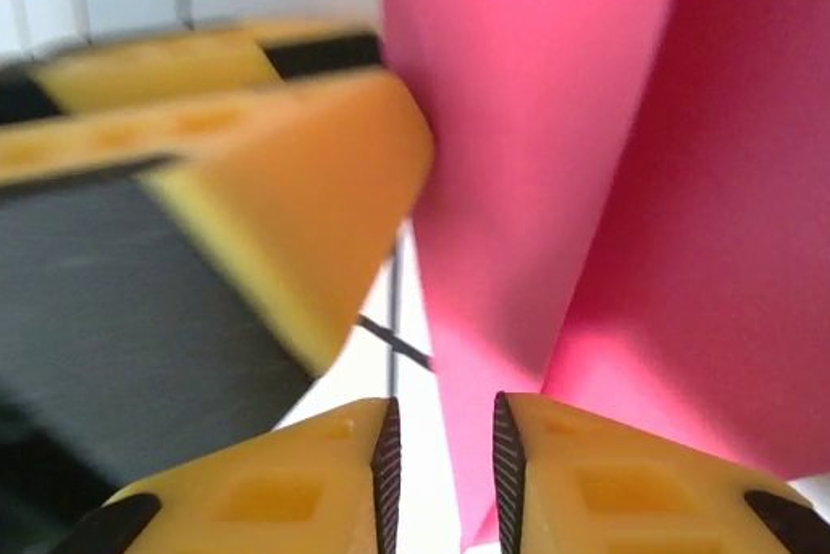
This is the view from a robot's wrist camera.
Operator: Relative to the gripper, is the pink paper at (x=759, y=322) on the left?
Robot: no
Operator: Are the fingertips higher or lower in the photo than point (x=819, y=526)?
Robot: higher
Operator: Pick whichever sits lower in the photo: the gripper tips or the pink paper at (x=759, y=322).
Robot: the gripper tips
